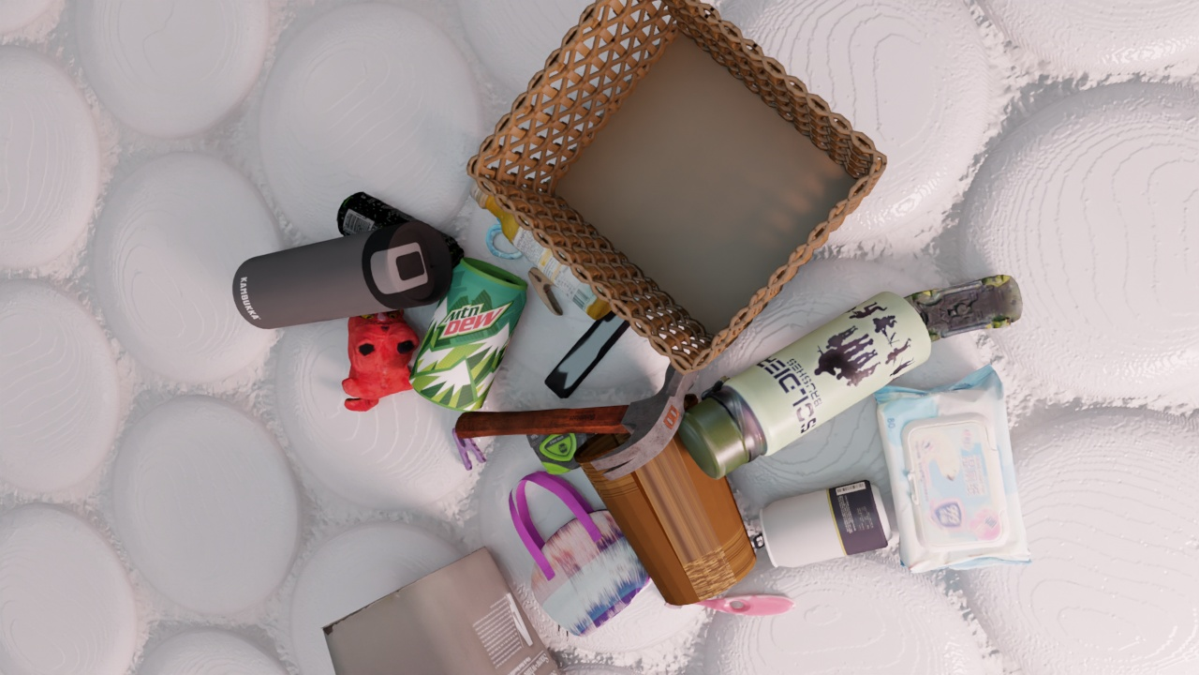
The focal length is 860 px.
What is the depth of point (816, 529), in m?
0.80
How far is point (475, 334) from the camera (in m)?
0.85
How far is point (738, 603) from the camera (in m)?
0.87
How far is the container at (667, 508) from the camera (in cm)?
83.5
